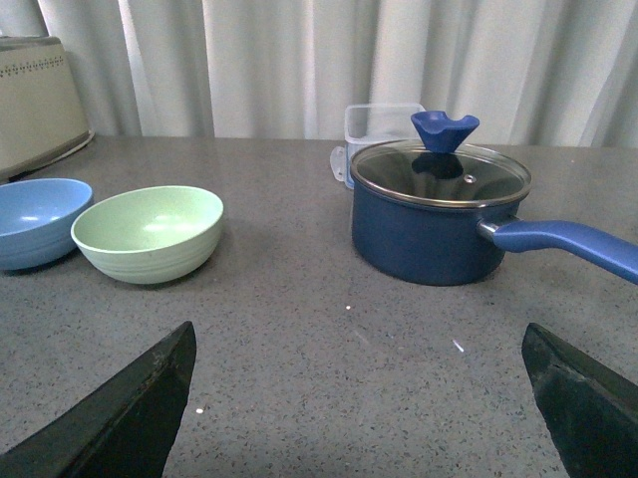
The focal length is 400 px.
Which object, the spot at x=493, y=245 or the spot at x=312, y=215, has more distance to the camera?

The spot at x=312, y=215.

Which object, the spot at x=6, y=280 or the spot at x=25, y=134, has more distance to the camera?

The spot at x=25, y=134.

Which object, the spot at x=526, y=122 or the spot at x=324, y=362, has more distance to the camera?

The spot at x=526, y=122.

Tell me the distance from the viewpoint to the spot at x=135, y=198. (Unit: millimeters)

Approximately 423 mm.

